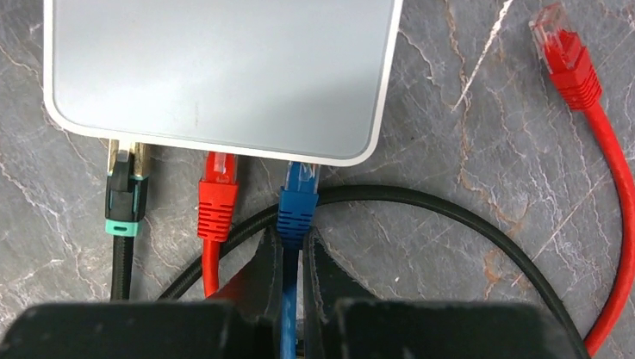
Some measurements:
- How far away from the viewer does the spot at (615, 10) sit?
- approx. 15.4cm
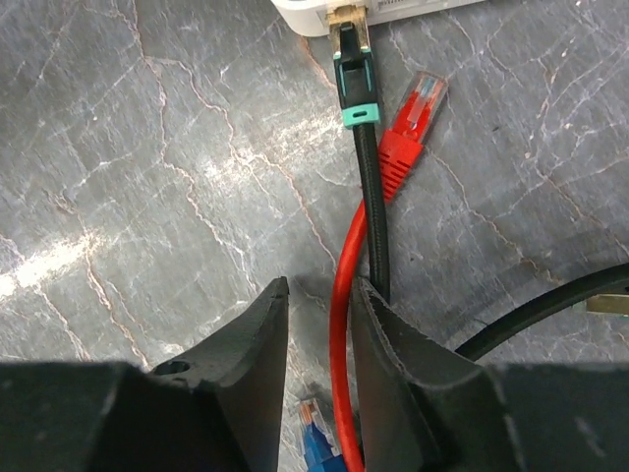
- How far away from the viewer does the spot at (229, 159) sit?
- approx. 15.8cm
